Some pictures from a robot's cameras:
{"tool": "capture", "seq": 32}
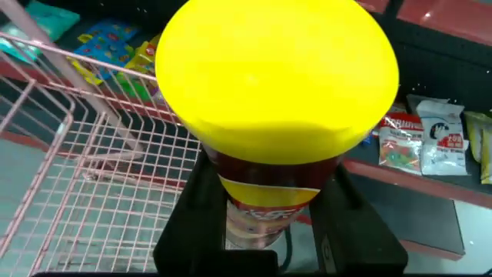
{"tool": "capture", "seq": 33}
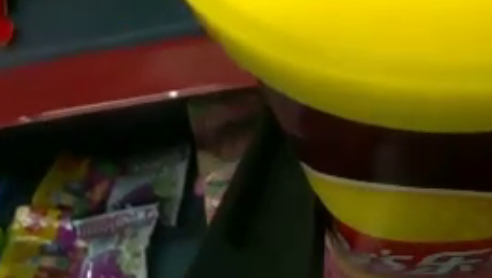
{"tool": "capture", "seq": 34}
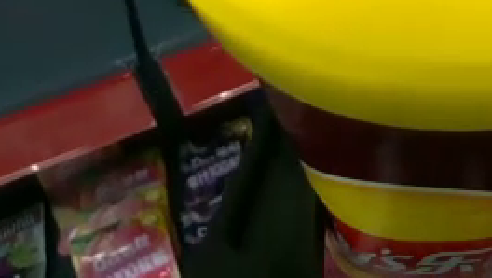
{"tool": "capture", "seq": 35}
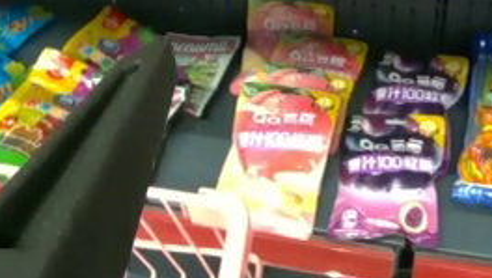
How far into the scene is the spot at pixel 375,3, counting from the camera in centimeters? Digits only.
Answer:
70.4
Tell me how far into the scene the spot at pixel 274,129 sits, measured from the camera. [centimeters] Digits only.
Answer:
65.1
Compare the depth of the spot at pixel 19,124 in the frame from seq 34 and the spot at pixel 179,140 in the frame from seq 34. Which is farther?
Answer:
spot at pixel 179,140 in the frame from seq 34
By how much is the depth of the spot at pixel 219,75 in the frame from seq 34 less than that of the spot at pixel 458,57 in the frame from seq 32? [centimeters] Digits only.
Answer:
28.0
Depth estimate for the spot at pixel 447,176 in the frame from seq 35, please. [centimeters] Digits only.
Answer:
60.9
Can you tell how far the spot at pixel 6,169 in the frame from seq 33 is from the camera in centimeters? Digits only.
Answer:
95.4
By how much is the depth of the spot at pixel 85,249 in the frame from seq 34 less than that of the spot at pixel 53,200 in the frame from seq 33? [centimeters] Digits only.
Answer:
11.7
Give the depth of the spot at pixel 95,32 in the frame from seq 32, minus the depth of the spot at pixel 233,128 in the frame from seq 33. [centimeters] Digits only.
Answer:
-20.9
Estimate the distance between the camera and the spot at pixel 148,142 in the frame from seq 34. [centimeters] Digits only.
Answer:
87.0
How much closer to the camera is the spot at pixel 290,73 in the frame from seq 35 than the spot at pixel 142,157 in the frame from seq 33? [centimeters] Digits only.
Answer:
19.9
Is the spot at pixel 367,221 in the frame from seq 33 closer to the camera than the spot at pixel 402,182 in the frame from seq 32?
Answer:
yes
